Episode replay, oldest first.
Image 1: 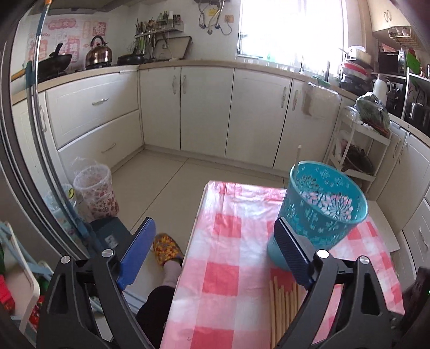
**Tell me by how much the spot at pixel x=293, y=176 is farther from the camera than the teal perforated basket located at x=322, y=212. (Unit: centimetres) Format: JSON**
{"estimate_cm": 7.1}

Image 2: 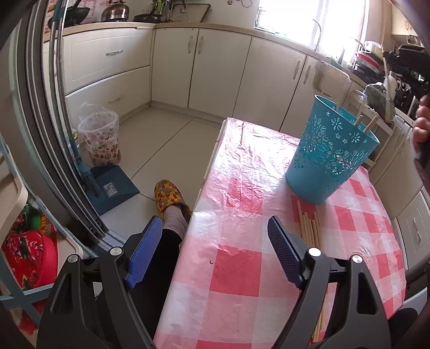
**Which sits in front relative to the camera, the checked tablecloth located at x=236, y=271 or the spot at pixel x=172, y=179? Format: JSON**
{"estimate": "checked tablecloth located at x=236, y=271"}

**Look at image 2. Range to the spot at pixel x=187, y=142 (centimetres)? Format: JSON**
{"estimate_cm": 106.7}

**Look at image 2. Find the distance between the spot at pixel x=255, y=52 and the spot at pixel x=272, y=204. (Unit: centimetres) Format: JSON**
{"estimate_cm": 104.3}

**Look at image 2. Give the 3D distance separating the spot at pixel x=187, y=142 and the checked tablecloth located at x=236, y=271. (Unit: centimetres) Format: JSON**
{"estimate_cm": 98.3}

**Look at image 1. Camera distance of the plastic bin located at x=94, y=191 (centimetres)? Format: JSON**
{"estimate_cm": 62.6}

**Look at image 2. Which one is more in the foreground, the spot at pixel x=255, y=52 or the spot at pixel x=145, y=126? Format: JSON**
{"estimate": "spot at pixel x=255, y=52"}

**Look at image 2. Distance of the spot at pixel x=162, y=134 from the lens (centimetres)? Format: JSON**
{"estimate_cm": 108.4}

